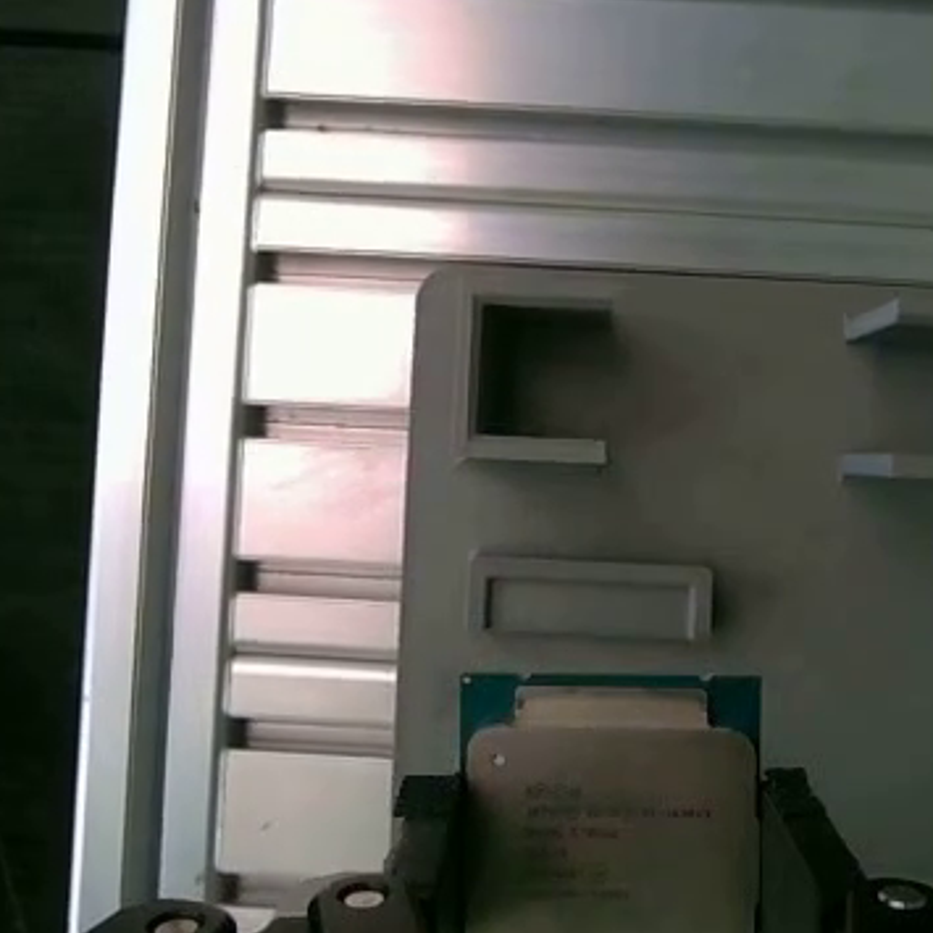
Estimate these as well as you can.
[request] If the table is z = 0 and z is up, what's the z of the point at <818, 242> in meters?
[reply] about 0.000 m
